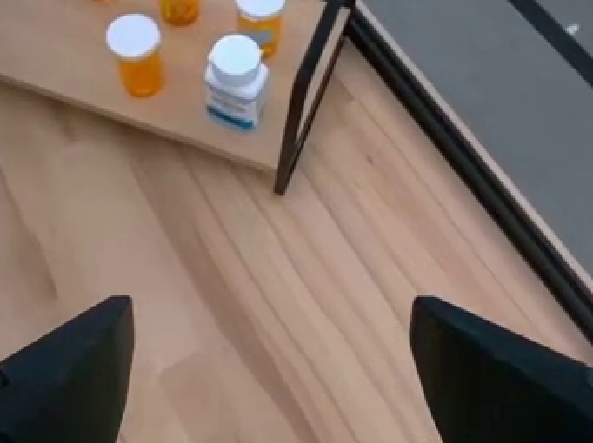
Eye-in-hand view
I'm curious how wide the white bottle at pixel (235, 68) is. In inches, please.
2

